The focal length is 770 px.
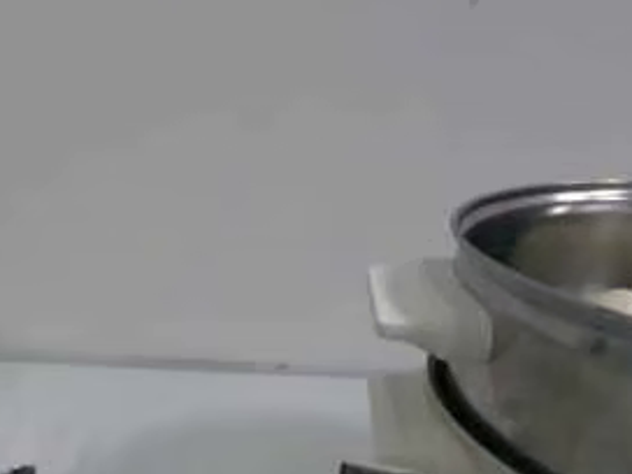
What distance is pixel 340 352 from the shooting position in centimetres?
71.5

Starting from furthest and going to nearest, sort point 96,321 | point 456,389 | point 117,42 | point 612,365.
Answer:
point 96,321
point 117,42
point 456,389
point 612,365

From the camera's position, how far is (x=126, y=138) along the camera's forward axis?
25.65 inches

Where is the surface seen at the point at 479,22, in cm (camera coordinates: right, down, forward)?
(12.2, -16.6, 65.1)

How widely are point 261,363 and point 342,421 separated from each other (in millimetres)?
111

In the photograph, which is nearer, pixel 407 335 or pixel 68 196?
pixel 407 335

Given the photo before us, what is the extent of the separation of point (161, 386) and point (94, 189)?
185 mm

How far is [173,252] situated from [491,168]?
0.908 feet

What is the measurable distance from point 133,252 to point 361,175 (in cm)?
20.9

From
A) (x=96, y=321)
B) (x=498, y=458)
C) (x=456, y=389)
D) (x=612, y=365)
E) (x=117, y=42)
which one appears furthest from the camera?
(x=96, y=321)

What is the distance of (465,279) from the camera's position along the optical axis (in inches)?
13.31

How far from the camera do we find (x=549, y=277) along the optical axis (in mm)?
450

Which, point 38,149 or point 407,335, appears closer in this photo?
point 407,335

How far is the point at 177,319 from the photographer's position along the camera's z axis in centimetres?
69.6

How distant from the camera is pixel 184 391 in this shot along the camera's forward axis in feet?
2.156

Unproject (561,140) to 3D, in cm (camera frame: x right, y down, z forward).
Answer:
(19.2, -7.6, 68.0)

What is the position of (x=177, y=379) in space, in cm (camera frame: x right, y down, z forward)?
(-12.5, 12.9, 67.6)

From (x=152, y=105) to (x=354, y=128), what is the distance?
170 millimetres

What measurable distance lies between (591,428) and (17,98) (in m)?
0.533

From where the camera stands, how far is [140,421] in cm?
60.0

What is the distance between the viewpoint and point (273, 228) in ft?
2.233

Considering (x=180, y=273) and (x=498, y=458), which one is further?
(x=180, y=273)

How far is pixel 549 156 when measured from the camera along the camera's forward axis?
68.3 cm
